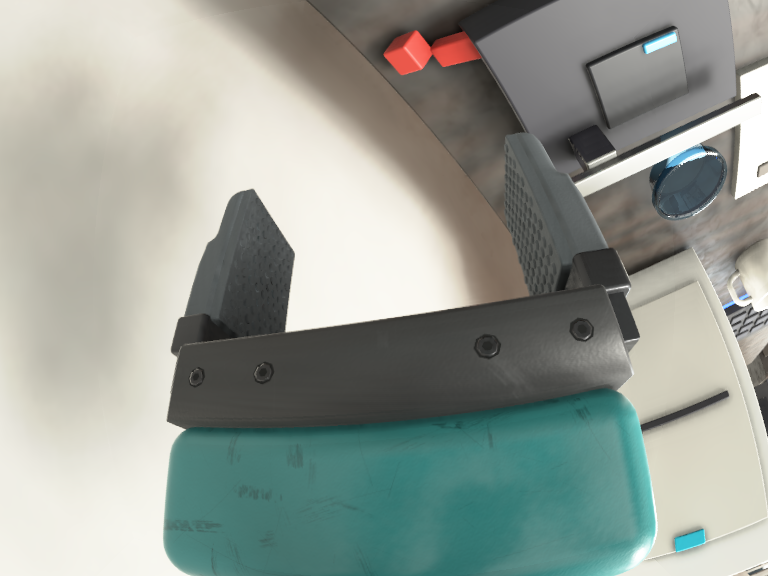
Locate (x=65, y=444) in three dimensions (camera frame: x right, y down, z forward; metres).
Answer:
(-0.160, 0.078, 0.125)

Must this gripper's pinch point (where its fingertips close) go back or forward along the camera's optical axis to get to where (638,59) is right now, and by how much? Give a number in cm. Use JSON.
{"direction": "forward", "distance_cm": 4.5}

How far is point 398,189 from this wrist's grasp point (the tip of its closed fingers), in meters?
0.480

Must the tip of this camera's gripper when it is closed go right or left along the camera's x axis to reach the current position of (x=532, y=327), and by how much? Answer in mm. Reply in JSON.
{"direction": "right", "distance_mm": 26}

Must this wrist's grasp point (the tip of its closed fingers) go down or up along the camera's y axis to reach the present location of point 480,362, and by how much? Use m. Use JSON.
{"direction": "down", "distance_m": 0.044}

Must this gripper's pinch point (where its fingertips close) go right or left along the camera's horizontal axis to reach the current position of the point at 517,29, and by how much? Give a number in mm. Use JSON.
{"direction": "right", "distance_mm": 79}

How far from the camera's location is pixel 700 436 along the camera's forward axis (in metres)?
0.313

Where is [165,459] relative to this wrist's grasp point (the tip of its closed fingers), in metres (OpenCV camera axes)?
(-0.124, 0.128, 0.041)

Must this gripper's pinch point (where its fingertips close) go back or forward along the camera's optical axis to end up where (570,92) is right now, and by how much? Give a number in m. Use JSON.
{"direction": "forward", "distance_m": 0.080}

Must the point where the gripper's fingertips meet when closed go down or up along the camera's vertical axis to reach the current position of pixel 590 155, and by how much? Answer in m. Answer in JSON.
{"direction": "up", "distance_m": 0.061}

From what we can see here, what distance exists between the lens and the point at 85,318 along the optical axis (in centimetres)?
16.0

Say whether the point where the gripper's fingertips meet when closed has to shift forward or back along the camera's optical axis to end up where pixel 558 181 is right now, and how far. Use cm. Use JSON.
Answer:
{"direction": "back", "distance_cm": 3.9}

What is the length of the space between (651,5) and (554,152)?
13.9cm

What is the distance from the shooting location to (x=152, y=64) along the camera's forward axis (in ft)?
0.827

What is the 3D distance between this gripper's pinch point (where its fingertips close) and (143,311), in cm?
16.8

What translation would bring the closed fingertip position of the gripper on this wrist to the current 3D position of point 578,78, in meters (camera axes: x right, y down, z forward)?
(0.130, -0.110, 0.070)

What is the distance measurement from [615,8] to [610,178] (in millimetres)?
118

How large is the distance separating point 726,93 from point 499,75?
0.210m

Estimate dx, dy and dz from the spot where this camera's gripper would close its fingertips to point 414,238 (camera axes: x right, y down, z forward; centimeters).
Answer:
(4.6, -4.4, 43.4)

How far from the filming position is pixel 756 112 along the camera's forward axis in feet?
0.487
